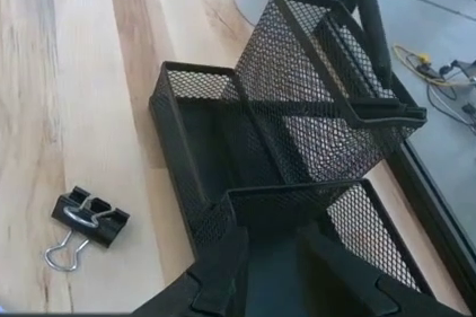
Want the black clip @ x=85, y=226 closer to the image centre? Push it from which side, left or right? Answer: Left
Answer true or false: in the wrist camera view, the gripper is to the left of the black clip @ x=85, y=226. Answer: False
